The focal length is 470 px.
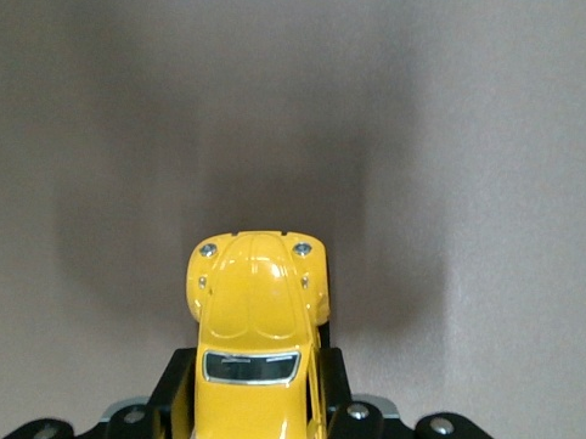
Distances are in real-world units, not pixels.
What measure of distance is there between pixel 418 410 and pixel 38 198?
158 millimetres

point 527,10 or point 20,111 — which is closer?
point 527,10

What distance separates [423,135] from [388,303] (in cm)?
5.8

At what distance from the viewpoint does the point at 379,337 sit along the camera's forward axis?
16.6 cm

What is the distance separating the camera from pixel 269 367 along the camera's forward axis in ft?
0.46

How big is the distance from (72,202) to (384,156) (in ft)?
0.38

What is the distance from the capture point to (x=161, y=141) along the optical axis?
0.17 meters

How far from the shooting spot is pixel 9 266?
0.18 meters

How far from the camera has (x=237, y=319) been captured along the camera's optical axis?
0.471 feet

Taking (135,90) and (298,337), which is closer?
(298,337)

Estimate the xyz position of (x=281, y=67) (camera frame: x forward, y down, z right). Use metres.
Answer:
(0.157, -0.052, -0.004)

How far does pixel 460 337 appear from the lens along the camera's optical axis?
162mm

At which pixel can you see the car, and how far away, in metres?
[258, 331], 0.143 metres

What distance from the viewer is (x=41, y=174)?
0.568ft

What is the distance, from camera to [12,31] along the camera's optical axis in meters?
0.17

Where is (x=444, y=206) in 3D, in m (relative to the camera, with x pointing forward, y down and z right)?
(0.157, -0.005, 0.051)

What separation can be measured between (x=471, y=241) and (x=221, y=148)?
0.296ft
